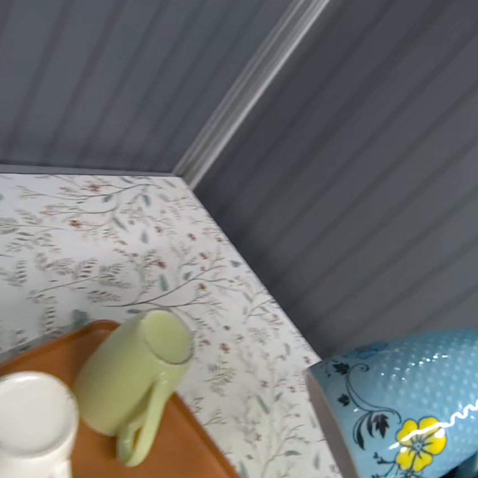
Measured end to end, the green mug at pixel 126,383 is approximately 4.8 inches.
